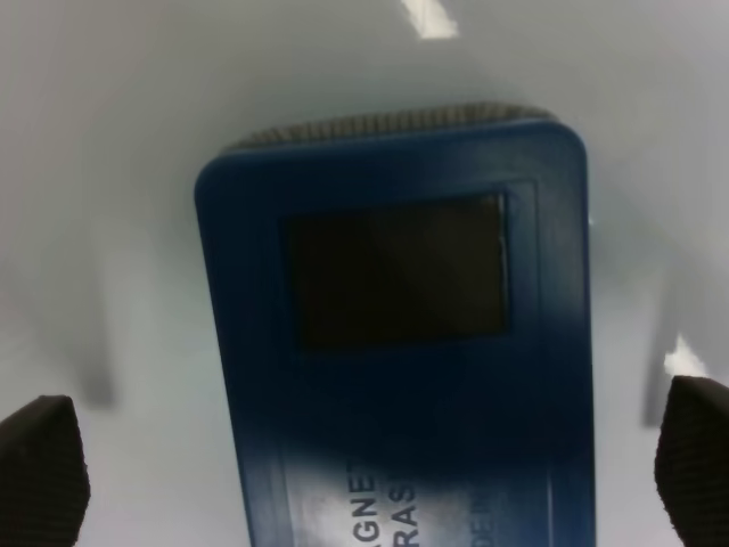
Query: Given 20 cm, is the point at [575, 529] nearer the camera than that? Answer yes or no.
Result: yes
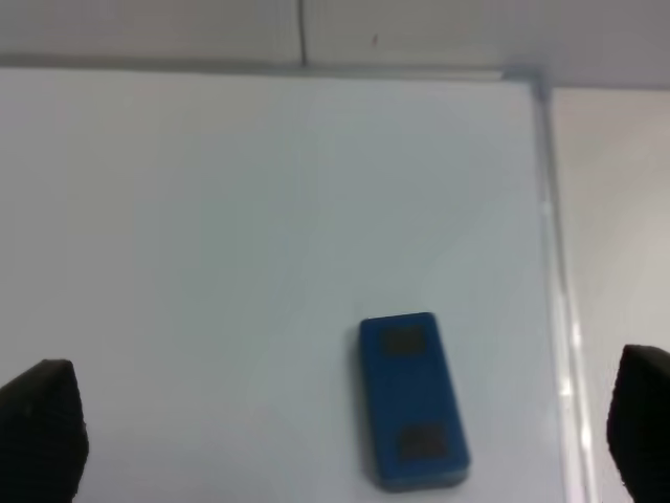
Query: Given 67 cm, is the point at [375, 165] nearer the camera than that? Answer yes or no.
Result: yes
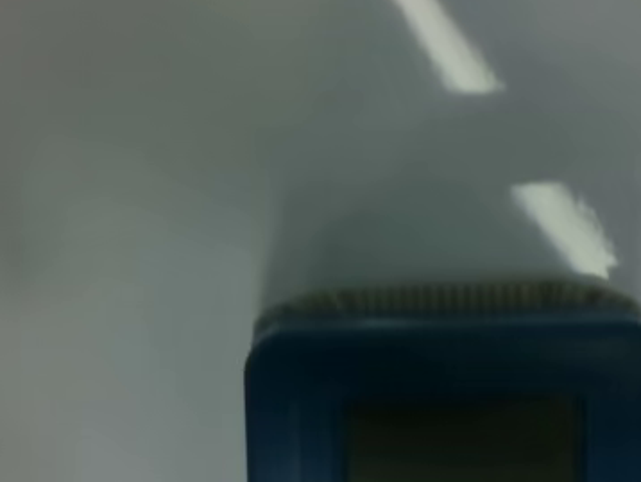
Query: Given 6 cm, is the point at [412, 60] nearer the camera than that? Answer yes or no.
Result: no
